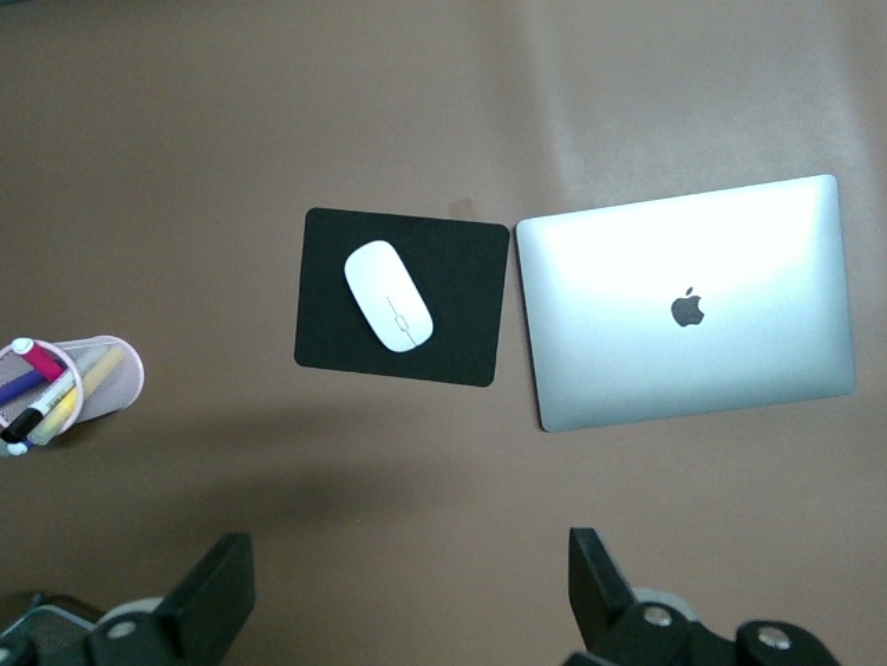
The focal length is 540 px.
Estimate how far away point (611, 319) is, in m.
0.520
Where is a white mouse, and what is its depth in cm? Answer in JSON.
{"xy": [385, 294], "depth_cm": 51.7}
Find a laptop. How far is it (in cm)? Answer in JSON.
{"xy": [695, 304], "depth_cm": 51.3}
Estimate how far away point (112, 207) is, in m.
0.555
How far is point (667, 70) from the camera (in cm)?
50.6
